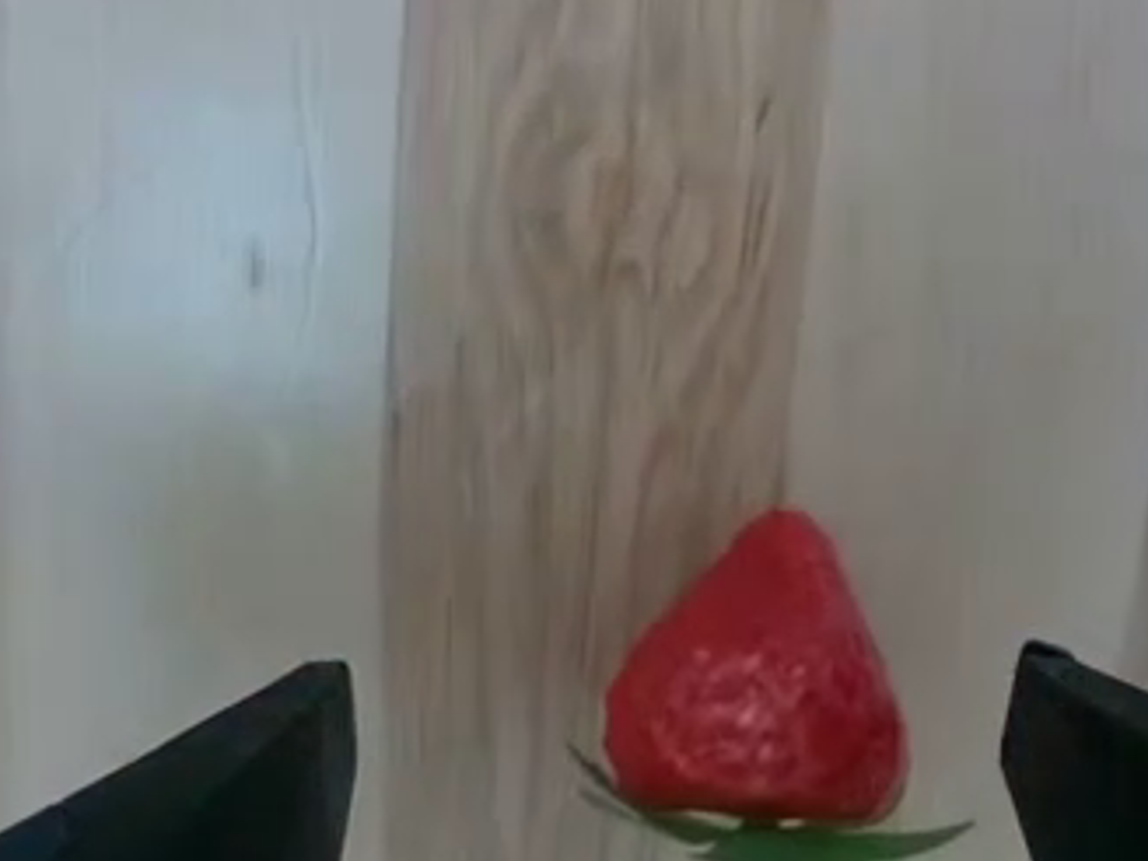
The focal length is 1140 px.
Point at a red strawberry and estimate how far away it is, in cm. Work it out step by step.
Position in the image: (754, 729)
Edge pixels: (624, 666), (883, 666)
Size in the image = 883 - 624 = 259 px
Physical size ≈ 2.6 cm
Distance from the camera = focal length × physical size / size in the image = 1140 × 2.6 / 259 = 11.4 cm
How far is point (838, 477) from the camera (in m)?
0.130
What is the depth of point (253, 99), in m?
0.120
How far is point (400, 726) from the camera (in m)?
0.136
